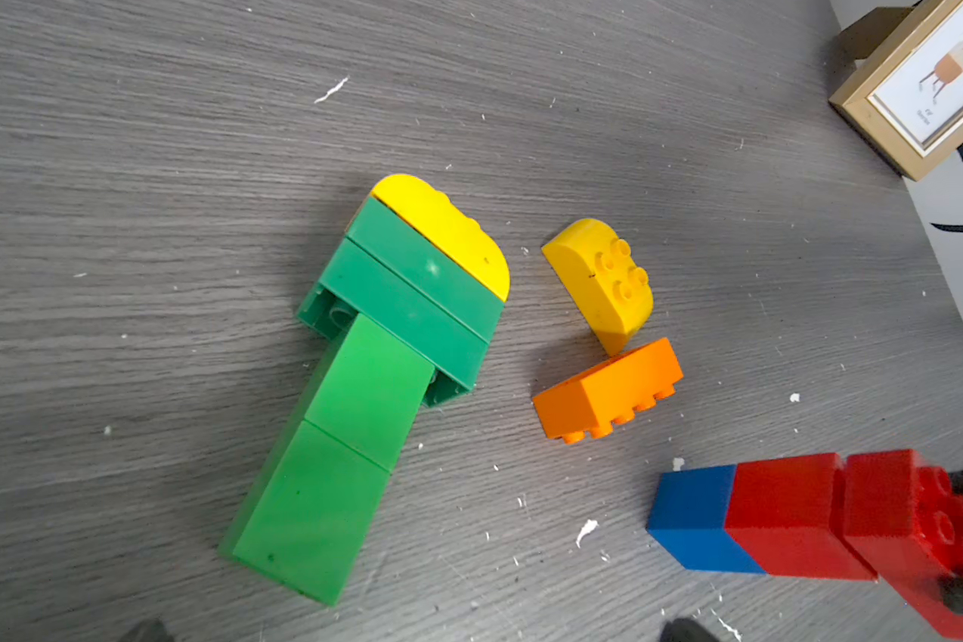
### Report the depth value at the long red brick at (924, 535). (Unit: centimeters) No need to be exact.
16

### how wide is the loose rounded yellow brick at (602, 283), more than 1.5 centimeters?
yes

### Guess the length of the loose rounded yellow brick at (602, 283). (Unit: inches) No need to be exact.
2

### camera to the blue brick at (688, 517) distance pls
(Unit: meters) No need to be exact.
0.23

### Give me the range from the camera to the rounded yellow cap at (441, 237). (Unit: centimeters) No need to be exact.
18

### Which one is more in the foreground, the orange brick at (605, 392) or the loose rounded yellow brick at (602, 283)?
orange brick

